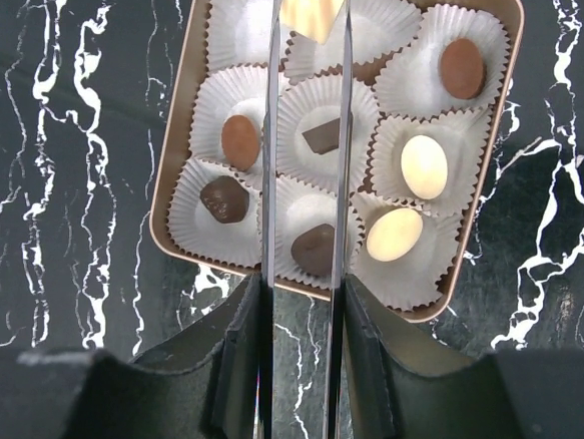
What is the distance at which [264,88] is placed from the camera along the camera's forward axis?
0.26 metres

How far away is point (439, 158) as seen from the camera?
236 mm

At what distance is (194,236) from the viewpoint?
0.27 meters

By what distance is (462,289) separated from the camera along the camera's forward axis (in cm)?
25.7

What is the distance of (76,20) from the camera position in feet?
1.06

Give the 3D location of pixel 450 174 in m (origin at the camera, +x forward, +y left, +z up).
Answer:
(0.234, -0.096, 0.027)

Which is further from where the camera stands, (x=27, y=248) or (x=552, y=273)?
(x=27, y=248)

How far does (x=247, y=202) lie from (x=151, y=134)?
10.2cm

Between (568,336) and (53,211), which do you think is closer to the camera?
(568,336)

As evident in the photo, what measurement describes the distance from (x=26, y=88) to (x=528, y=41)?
0.38m

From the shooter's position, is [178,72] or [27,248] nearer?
[178,72]

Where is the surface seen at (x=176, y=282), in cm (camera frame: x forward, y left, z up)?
(30.6, 8.9, -4.9)

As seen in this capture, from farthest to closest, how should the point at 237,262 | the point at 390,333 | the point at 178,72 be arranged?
the point at 237,262 > the point at 178,72 > the point at 390,333

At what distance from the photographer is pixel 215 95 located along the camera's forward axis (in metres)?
0.27

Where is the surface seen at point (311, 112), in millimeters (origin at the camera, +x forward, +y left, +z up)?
(253, -12, 68)

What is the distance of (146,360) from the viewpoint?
73mm

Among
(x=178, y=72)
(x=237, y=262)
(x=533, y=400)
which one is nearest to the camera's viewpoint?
(x=533, y=400)

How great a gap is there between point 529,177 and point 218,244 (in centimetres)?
21.0

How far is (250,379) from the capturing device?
9.5cm

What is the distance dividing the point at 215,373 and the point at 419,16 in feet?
0.80

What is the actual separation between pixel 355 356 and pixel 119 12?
1.085 feet

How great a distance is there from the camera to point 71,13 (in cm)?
32.3

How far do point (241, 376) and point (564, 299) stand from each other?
0.25 meters
